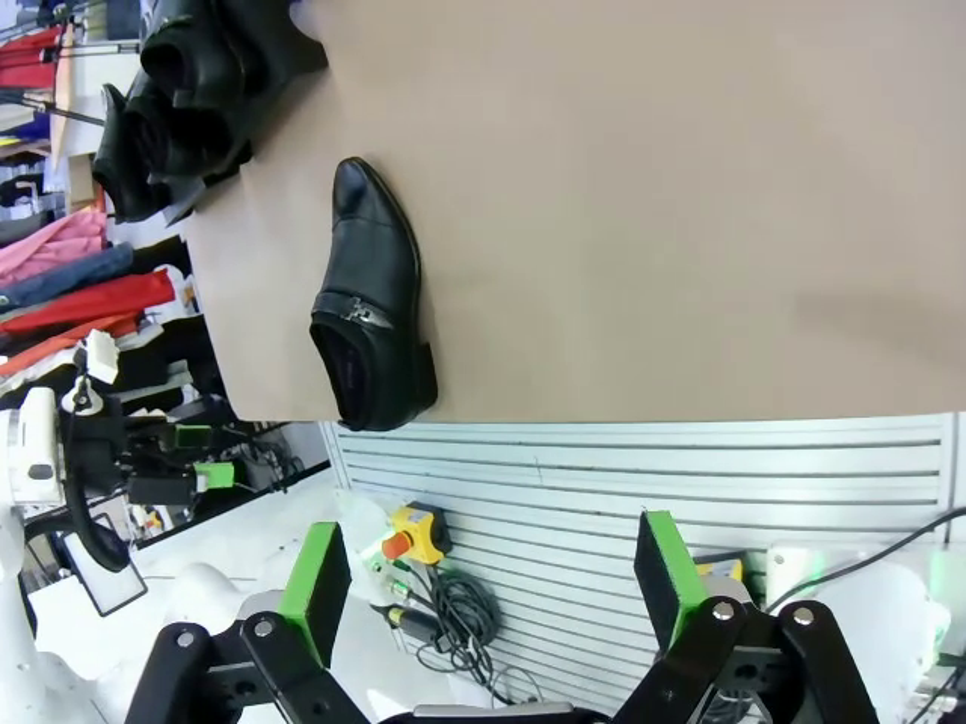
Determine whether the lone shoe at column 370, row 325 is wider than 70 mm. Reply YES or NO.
YES.

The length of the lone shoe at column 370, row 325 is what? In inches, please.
I make the lone shoe at column 370, row 325 about 10.6 in.

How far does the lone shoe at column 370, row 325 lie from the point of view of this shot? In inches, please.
It's 19.4 in away.

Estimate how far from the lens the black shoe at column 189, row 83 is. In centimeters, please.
It's about 46.7 cm away.

